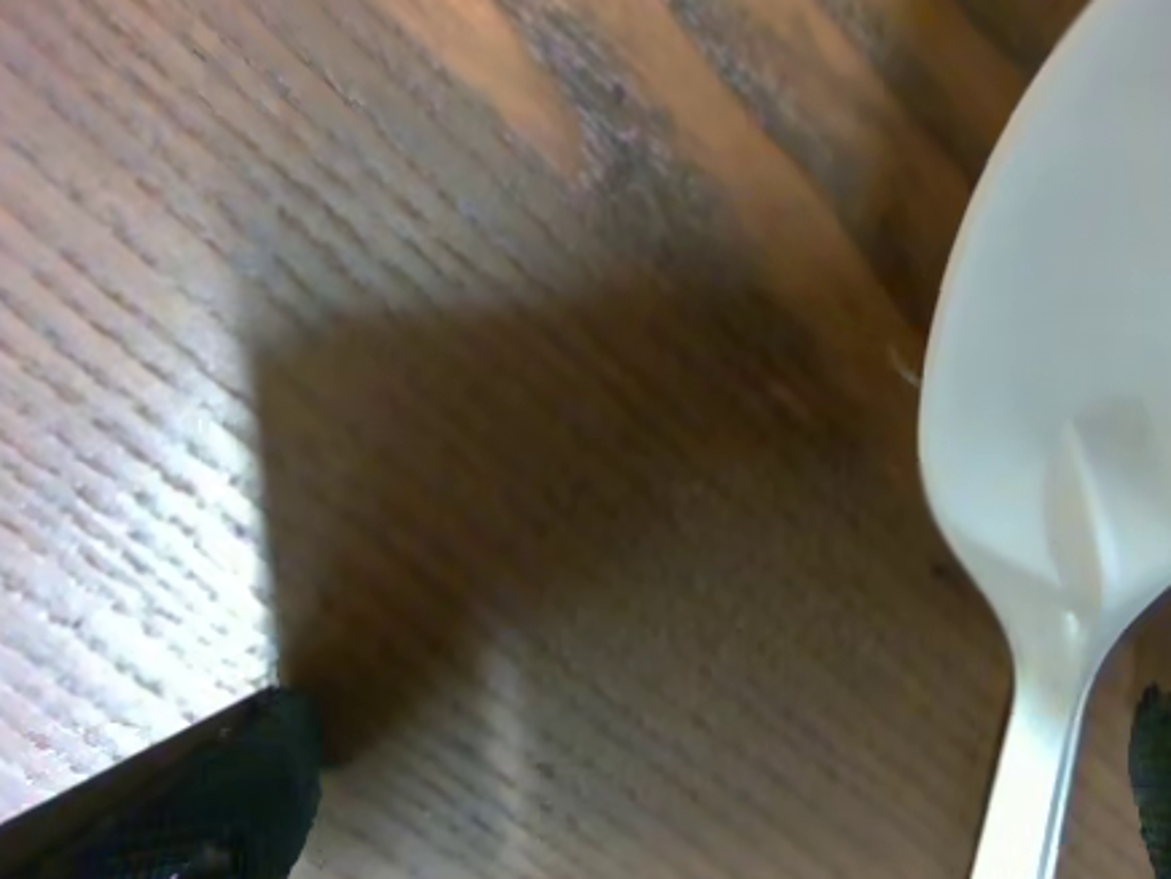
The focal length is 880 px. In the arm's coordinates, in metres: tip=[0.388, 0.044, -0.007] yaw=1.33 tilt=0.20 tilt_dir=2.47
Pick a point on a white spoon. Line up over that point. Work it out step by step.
White spoon: at (1148, 286)
Where the gripper would land: (702, 715)
Error right in the picture ≈ 0.039 m
Error up in the picture ≈ 0.050 m
Picture right, in the arm's axes = (cos(yaw), sin(yaw)) = (cos(1.33), sin(1.33)) = (0.238, 0.971)
Picture up, in the arm's axes = (-sin(yaw), cos(yaw)) = (-0.971, 0.238)
Move = error right × picture right + error up × picture up = 0.039 × (0.238, 0.971) + 0.050 × (-0.971, 0.238) = (-0.039, 0.050) m
Goal = tip + move = (0.388, 0.044) + (-0.039, 0.050) = (0.349, 0.094) m
Distance to move = √((-0.039)² + 0.050²) = 0.063 m
Already lined up (within 0.02 m)? 0.063 ≥ 0.02, so no
